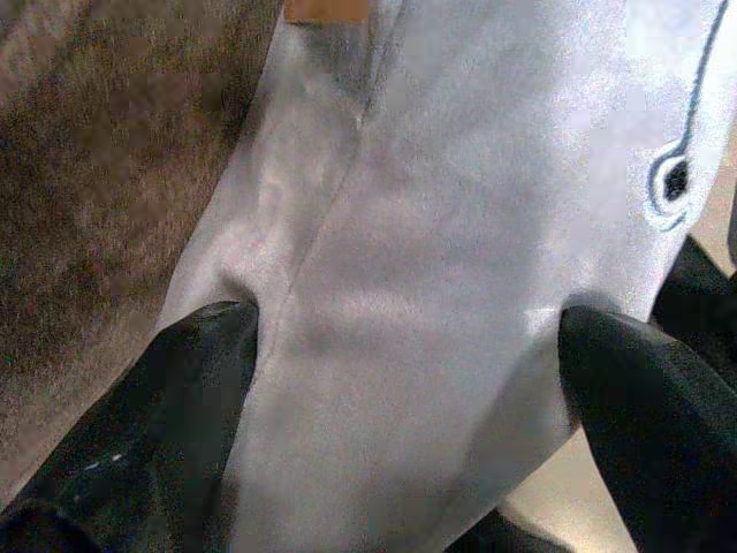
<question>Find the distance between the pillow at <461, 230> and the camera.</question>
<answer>Approx. 8.9cm</answer>
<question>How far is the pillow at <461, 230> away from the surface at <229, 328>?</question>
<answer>Approx. 4.7cm</answer>
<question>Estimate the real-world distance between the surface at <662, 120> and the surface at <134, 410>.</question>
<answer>Approx. 10.7cm</answer>
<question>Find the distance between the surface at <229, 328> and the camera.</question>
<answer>Approx. 8.7cm</answer>
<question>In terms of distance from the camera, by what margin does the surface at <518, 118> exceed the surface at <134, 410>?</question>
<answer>Approx. 2.1cm</answer>
